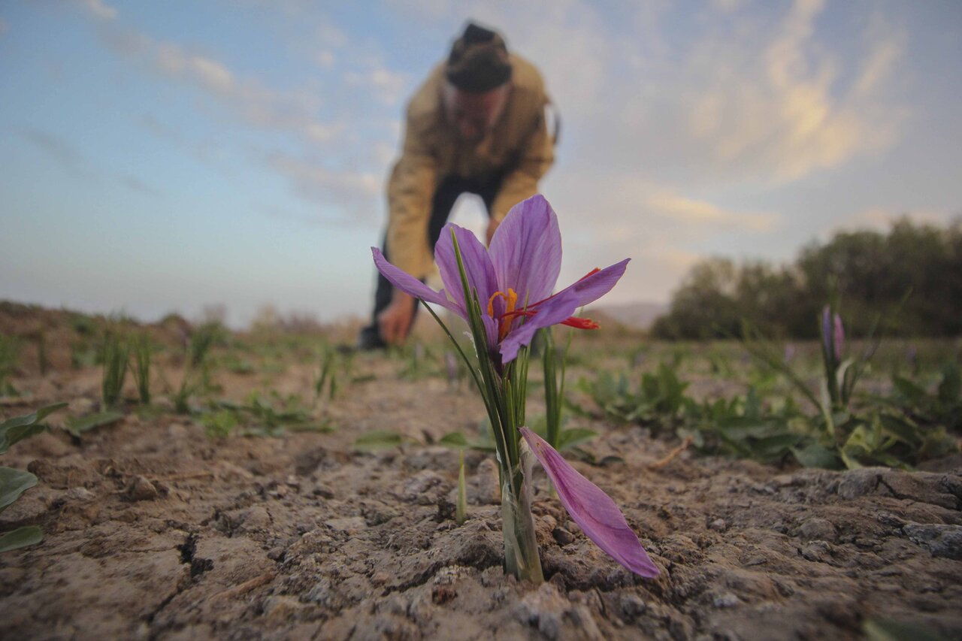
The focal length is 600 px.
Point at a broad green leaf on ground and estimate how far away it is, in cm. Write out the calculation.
Location: (92, 421)
Endpoints: (68, 428), (123, 414)
Apparent size = √((123 - 68)² + (428 - 414)²) = 57 px
True size ≈ 3.5 cm
Depth = focal length · true size / apparent size = 600 · 3.5 / 57 = 36.8 cm
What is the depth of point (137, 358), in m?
0.416
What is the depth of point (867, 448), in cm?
31.4
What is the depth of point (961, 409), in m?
0.399
